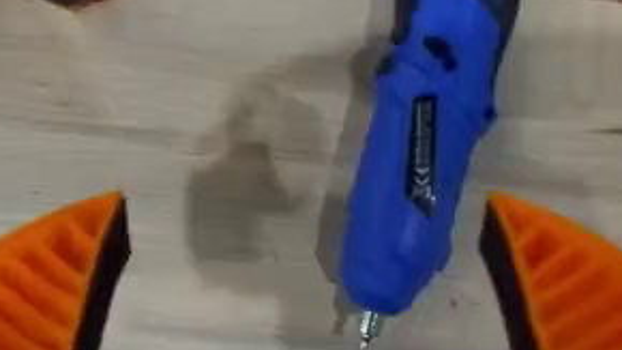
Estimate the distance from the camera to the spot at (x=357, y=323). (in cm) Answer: Close to 38.1 centimeters.
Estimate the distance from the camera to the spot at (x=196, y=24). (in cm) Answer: It's roughly 36.4 centimeters from the lens.
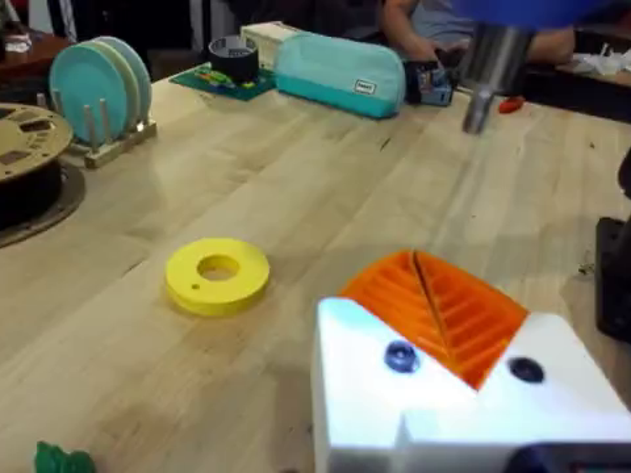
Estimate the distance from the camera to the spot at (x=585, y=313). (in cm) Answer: Close to 43.5 centimeters.
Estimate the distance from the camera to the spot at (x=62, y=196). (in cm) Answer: It's roughly 50.3 centimeters from the lens.
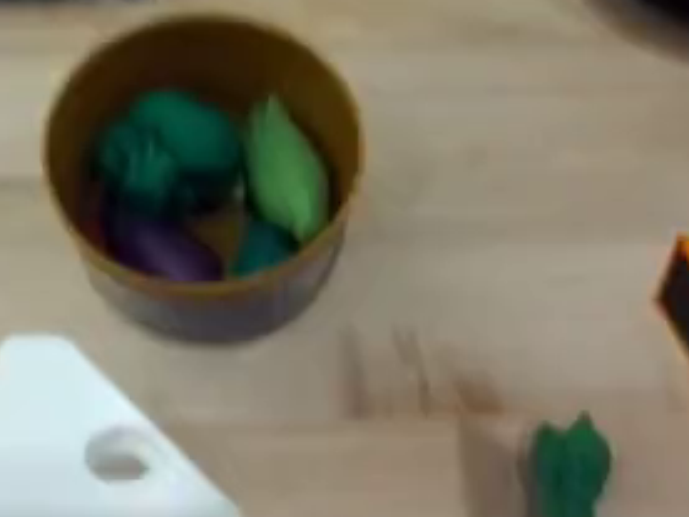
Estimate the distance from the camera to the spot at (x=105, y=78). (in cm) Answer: Close to 42.2 centimeters.
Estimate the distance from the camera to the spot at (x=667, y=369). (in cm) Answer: It's roughly 46.7 centimeters from the lens.
